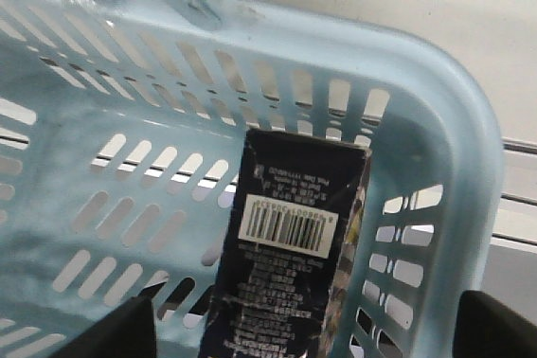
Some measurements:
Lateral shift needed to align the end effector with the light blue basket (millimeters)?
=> left 106 millimetres
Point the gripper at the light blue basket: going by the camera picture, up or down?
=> up
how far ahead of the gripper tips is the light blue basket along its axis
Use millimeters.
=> 202 millimetres
